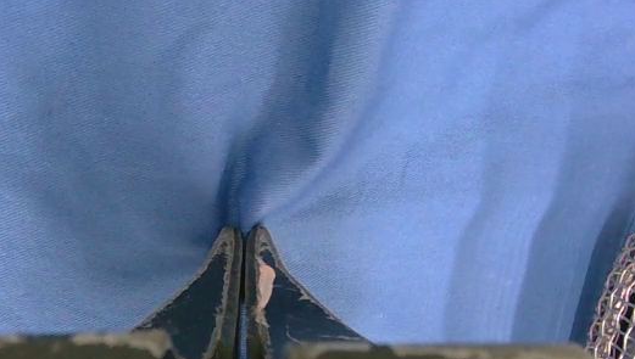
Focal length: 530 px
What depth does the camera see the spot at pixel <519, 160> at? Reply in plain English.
The distance between the lens and the spot at pixel <519, 160> is 0.190 m.
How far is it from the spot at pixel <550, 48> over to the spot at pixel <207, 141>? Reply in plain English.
Measured point to point, the spot at pixel <550, 48> and the spot at pixel <207, 141> are 0.120 m apart.
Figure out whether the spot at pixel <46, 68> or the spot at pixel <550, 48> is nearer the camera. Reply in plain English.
Out of the spot at pixel <550, 48> and the spot at pixel <46, 68>, closest to the camera is the spot at pixel <46, 68>.
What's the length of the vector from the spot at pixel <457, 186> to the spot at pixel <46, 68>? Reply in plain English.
The segment joining the spot at pixel <457, 186> and the spot at pixel <46, 68> has a length of 0.129 m.
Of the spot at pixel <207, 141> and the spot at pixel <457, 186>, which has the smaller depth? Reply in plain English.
Between the spot at pixel <207, 141> and the spot at pixel <457, 186>, the one that comes first in depth is the spot at pixel <207, 141>.
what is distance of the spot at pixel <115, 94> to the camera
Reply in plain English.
The camera sees the spot at pixel <115, 94> at a depth of 0.130 m.
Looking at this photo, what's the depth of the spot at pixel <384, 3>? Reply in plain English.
The distance from the camera to the spot at pixel <384, 3> is 0.144 m.
